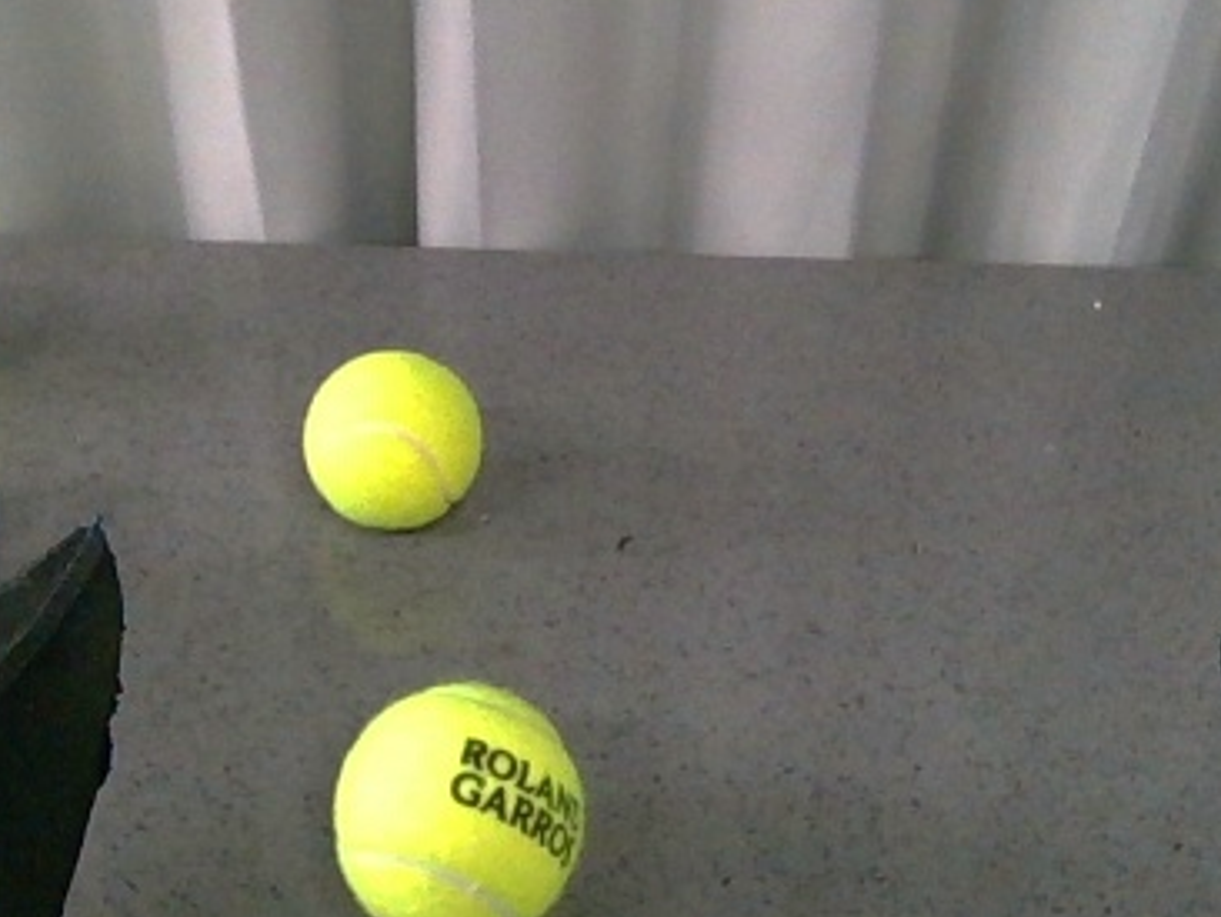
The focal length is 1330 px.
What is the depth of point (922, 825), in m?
0.404
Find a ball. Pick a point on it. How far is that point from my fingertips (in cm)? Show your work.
Where the fingertips would meet: at (649, 574), depth ≈ 10.0 cm
Ball: at (458, 785), depth ≈ 33.7 cm
Ahead = object depth - fingertip depth = 33.7 - 10.0 = 23.7 cm
Right of the fingertips ≈ -3.0 cm
Down from the fingertips ≈ 10.7 cm
Total distance = √(ahead² + right² + down²) = √(23.7² + (-3.0)² + 10.7²) = 26.2 cm
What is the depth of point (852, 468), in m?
0.556
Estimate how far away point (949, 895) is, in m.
0.383
